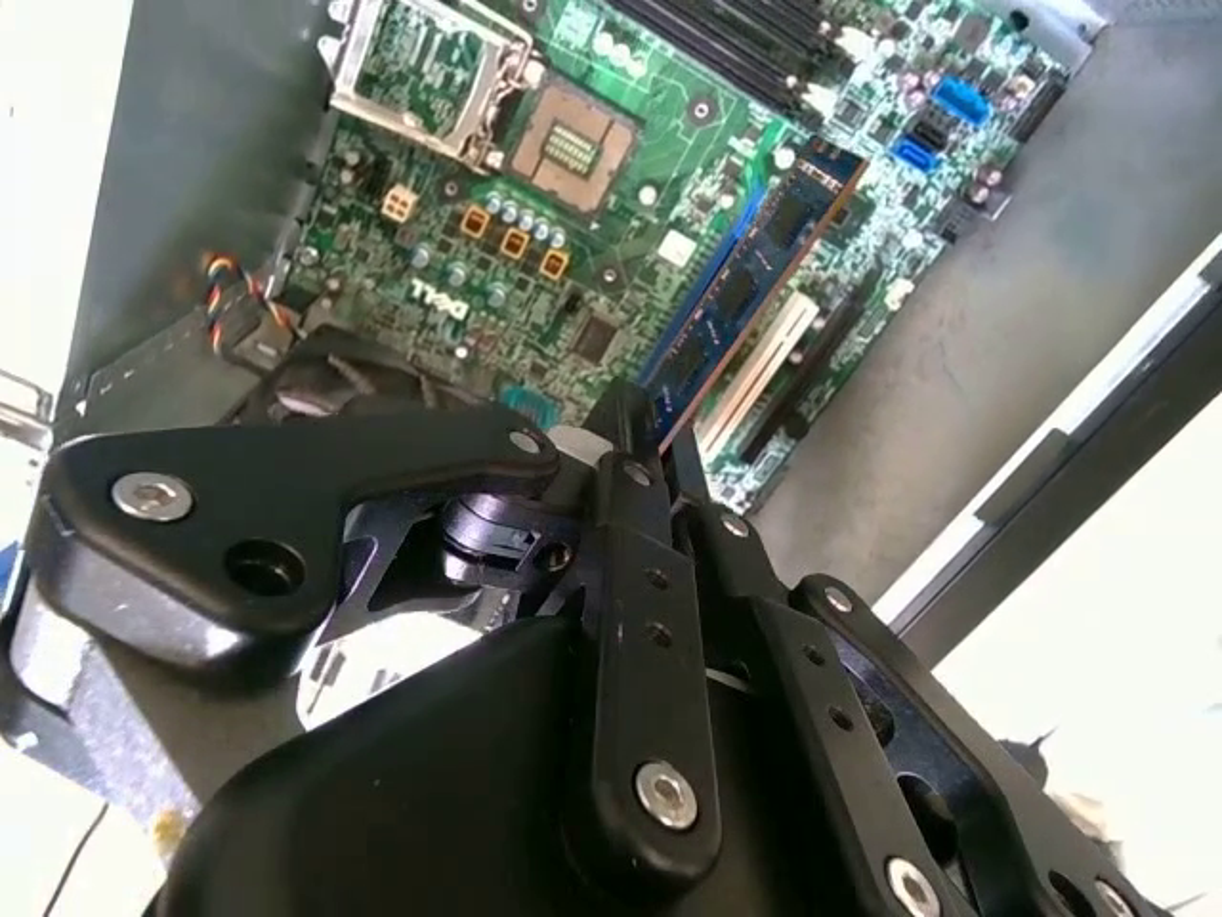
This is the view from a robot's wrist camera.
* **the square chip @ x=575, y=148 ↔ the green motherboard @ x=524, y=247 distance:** 2 in
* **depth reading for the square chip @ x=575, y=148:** 12 in
